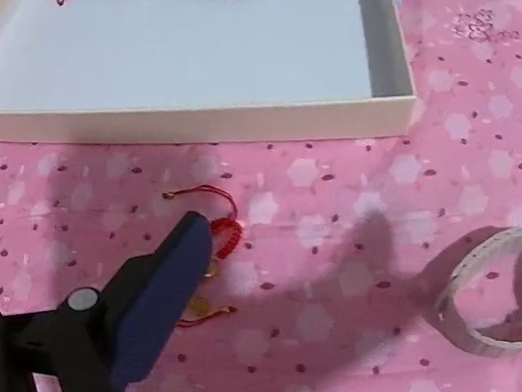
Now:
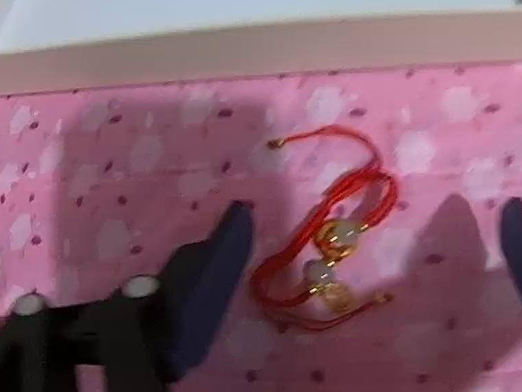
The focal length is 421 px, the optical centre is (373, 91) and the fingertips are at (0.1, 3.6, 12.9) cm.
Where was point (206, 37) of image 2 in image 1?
[120, 118]
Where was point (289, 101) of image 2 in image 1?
[180, 164]
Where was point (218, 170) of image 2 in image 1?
[128, 211]
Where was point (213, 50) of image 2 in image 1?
[127, 126]
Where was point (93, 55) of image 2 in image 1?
[47, 121]
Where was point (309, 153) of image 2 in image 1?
[189, 203]
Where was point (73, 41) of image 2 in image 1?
[31, 112]
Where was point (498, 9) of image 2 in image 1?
[335, 102]
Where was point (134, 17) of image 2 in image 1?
[78, 87]
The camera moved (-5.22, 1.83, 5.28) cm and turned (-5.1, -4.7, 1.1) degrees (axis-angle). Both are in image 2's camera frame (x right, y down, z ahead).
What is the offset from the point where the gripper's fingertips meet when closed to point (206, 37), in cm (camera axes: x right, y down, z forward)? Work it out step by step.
In image 1: (120, 118)
Lens distortion: too large to triangulate
Estimated depth ≈ 14.6 cm
Right of the camera ≈ -6.2 cm
Down from the camera ≈ -2.0 cm
From the fingertips = (right, down, depth) - fingertips = (-6.2, -2.0, 14.6) - (0.1, 3.6, 12.9) = (-6.3, -5.6, 1.7) cm
Would closing now pinch that exact spot? no
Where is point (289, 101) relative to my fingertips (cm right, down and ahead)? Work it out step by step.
In image 1: (180, 164)
Lens distortion: too large to triangulate
Estimated depth ≈ 16.4 cm
Right of the camera = (x - centre x) · depth / focal length = (289 - 373) · 16.4 / 421 = -3.3 cm
Down from the camera = (y - centre y) · depth / focal length = (101 - 91) · 16.4 / 421 = 0.4 cm
From the fingertips = (right, down, depth) - fingertips = (-3.3, 0.4, 16.4) - (0.1, 3.6, 12.9) = (-3.4, -3.2, 3.5) cm
Would closing now pinch that exact spot? no
